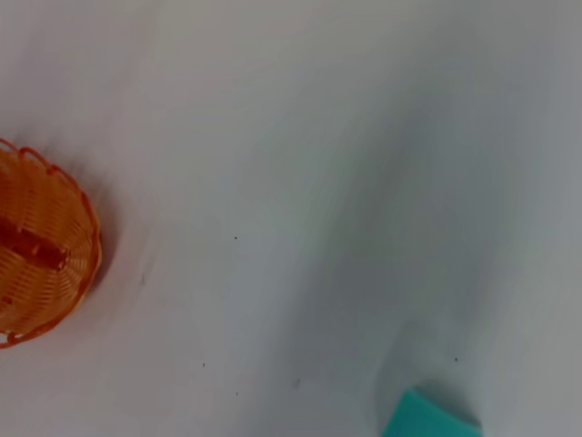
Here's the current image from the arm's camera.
- depth reading for the spot at pixel (571,65): 12.5 inches.
- depth reading for the spot at pixel (402,147): 13.0 inches.
- depth reading for the spot at pixel (302,408): 12.8 inches.
- depth reading for the spot at pixel (43,320): 12.7 inches.
- depth reading for the spot at pixel (353,233): 13.0 inches.
- depth reading for the spot at pixel (71,122): 14.9 inches.
- the spot at pixel (329,137) depth estimate: 13.4 inches.
